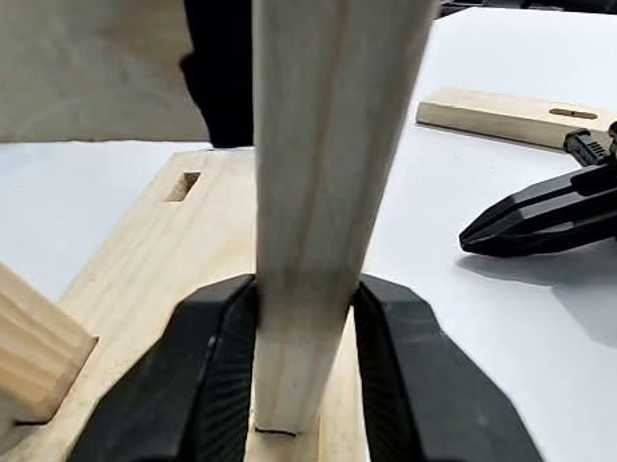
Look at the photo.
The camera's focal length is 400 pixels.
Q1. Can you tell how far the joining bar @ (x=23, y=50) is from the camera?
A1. I'd say 6.6 cm.

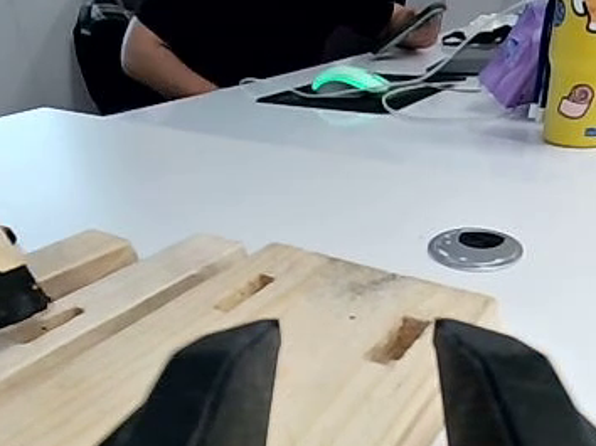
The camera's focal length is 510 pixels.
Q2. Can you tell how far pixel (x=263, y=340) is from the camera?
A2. I'd say 9.0 cm.

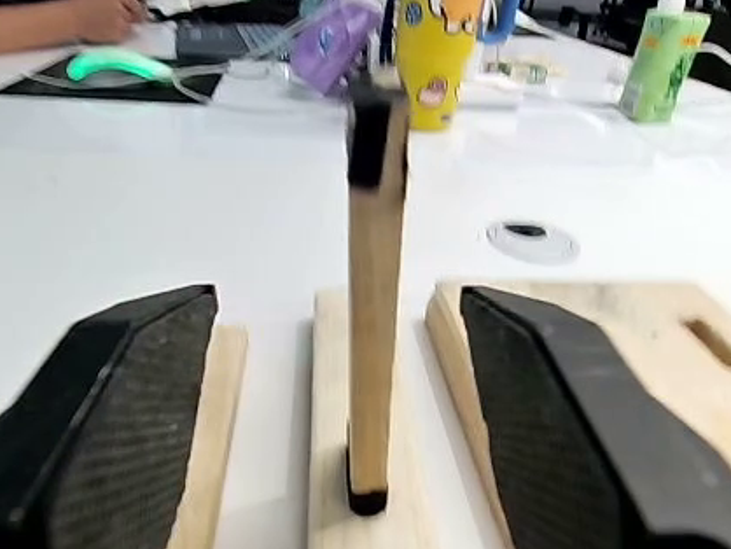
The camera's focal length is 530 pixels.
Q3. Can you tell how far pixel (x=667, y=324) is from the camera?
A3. I'd say 24.6 cm.

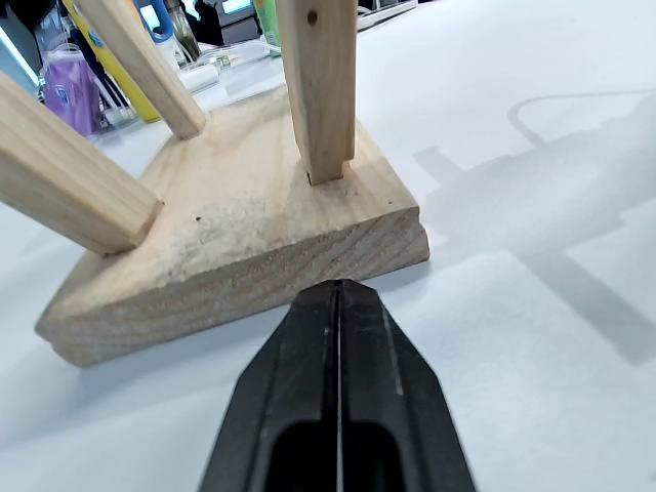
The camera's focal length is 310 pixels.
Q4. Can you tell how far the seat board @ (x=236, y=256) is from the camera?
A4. I'd say 10.5 cm.

